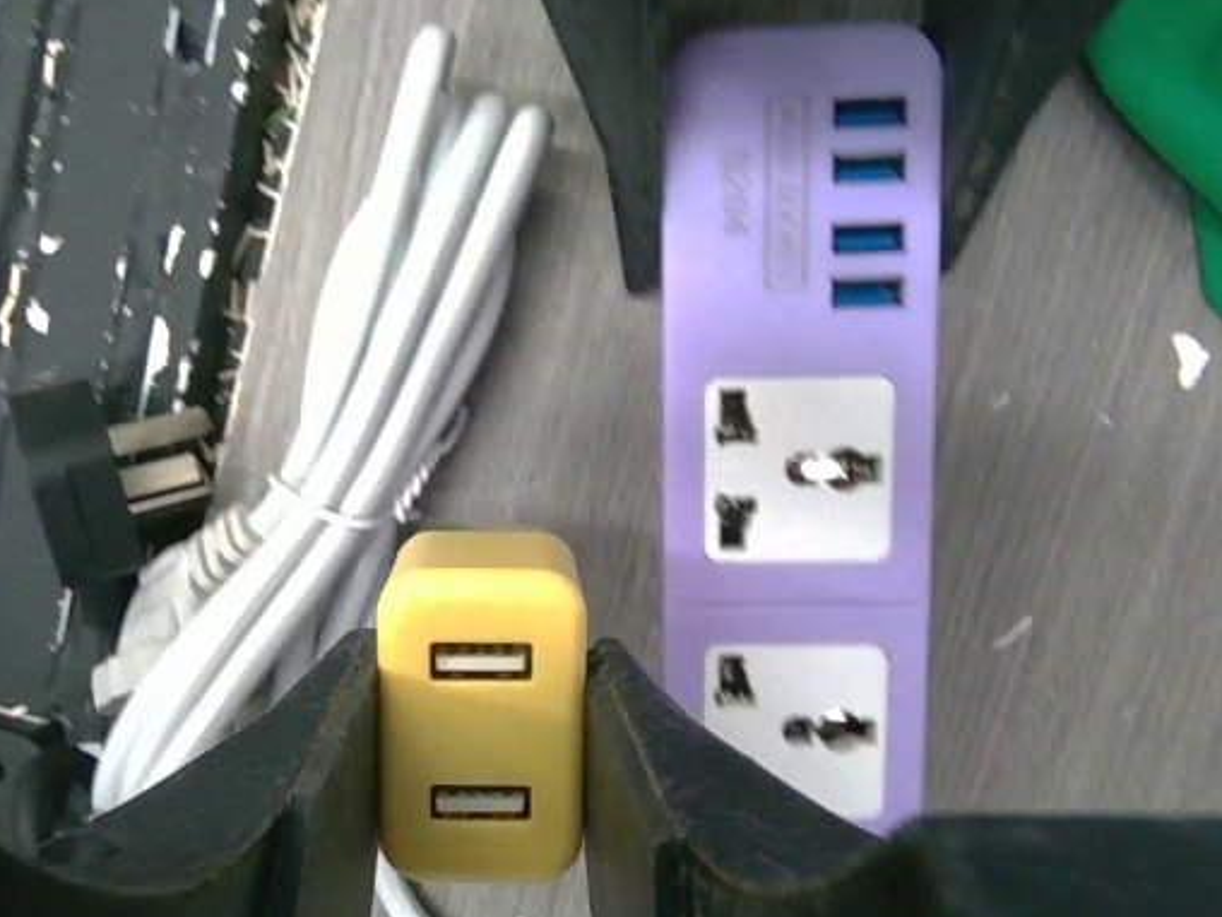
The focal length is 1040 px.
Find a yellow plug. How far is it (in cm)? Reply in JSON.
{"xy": [479, 605], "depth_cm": 12.5}
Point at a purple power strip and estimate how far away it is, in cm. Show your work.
Pixel: (799, 220)
Opposite edges: (665, 423), (934, 427)
Apparent size = √((934 - 665)² + (427 - 423)²) = 269 px
Real size ≈ 4.7 cm
Depth = focal length · real size / apparent size = 1040 · 4.7 / 269 = 18.2 cm
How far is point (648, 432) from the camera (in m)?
0.22
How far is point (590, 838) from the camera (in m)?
0.14
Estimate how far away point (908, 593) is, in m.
0.19
